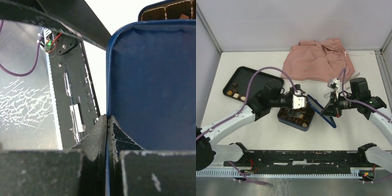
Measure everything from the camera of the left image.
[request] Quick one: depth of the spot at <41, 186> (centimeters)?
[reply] about 3.1 cm
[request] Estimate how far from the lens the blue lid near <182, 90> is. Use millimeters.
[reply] about 161 mm
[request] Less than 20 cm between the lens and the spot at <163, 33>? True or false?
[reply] true
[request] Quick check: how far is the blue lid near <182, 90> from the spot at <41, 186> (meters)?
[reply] about 0.159 m
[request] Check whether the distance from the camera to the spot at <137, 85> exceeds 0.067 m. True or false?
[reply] true
